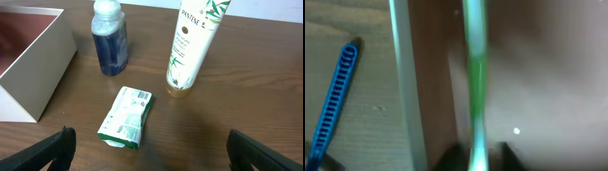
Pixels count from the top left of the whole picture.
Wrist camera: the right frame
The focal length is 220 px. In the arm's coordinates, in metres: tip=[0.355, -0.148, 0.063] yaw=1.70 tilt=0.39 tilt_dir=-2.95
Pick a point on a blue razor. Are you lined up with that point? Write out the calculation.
Blue razor: at (329, 116)
Going straight down, the gripper lands at: (475, 114)
Gap right in the picture ≈ -0.112 m
Gap up in the picture ≈ -0.004 m
Picture right, in the arm's axes = (cos(yaw), sin(yaw)) = (cos(1.70), sin(1.70)) = (-0.129, 0.992)
Picture up, in the arm's axes = (-sin(yaw), cos(yaw)) = (-0.992, -0.129)
Move = gap right × picture right + gap up × picture up = -0.112 × (-0.129, 0.992) + (-0.004) × (-0.992, -0.129) = (0.018, -0.111) m
Goal = tip + move = (0.355, -0.148) + (0.018, -0.111) = (0.373, -0.259) m
Distance to move = √(0.018² + (-0.111)²) = 0.112 m
Lined up (within 0.02 m)? 0.112 ≥ 0.02, so no
